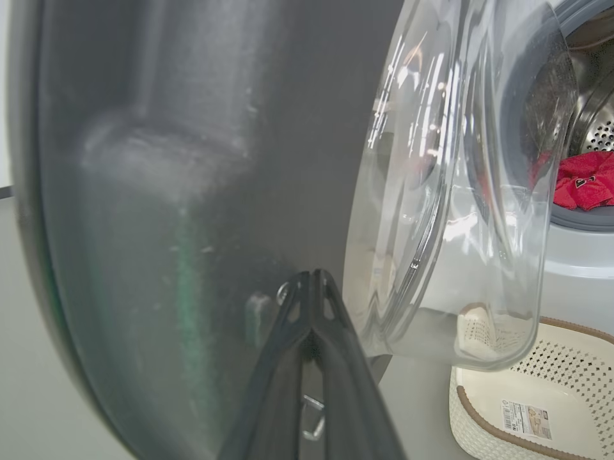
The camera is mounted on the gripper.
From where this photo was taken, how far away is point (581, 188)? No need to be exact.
I'd say 42 cm.

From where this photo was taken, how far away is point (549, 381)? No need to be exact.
I'd say 52 cm.

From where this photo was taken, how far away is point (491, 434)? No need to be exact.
I'd say 34 cm.

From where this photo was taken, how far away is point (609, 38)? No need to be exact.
I'd say 47 cm.

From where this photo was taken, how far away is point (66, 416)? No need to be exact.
I'd say 52 cm.

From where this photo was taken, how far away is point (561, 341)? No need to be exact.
I'd say 48 cm.

